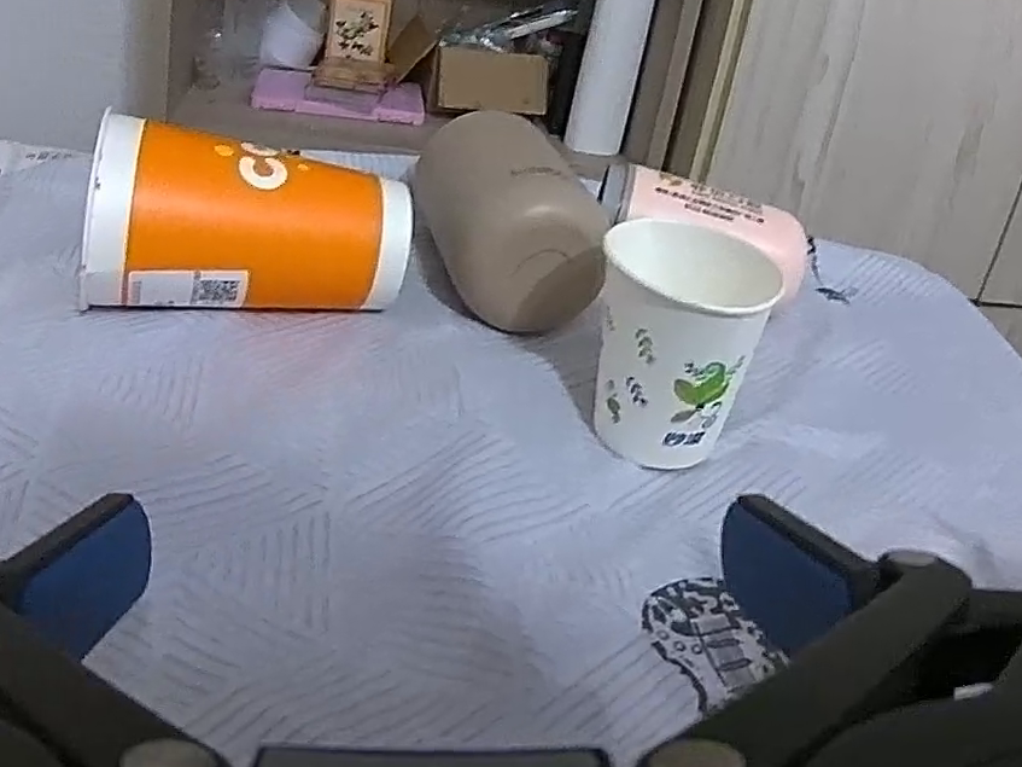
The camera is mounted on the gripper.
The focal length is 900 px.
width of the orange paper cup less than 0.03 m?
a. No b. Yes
a.
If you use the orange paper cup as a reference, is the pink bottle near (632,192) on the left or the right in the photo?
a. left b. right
b.
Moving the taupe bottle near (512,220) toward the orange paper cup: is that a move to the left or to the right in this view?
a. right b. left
b.
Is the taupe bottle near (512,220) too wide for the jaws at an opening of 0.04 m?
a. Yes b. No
a.
